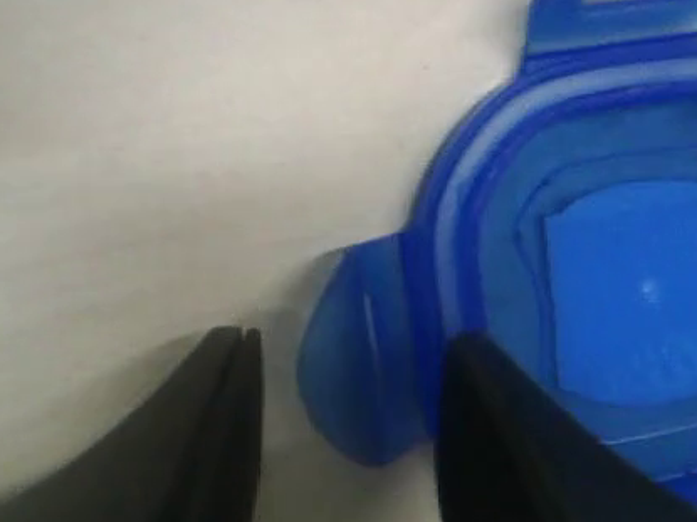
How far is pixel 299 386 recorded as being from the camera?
13.1cm

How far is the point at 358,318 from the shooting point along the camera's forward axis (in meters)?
0.131

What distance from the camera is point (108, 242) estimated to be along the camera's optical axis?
0.410ft

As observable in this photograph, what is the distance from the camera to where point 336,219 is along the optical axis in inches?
5.13

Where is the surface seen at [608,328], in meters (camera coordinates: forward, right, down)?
(0.137, 0.043, 0.011)

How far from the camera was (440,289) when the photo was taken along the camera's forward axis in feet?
0.426

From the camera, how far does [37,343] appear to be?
0.407 ft

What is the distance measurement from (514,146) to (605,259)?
24mm

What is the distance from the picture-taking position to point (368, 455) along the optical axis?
133mm

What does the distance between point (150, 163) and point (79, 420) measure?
4.0 cm

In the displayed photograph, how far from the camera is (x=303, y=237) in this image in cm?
13.0

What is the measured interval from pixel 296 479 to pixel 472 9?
0.080m

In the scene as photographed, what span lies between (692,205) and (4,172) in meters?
0.109

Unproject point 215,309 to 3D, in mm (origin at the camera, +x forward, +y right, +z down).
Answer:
(128, -20, 7)

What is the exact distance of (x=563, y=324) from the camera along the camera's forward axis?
0.136m

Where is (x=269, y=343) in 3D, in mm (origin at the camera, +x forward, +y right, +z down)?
(130, -12, 13)

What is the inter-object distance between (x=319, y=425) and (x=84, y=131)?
0.189ft
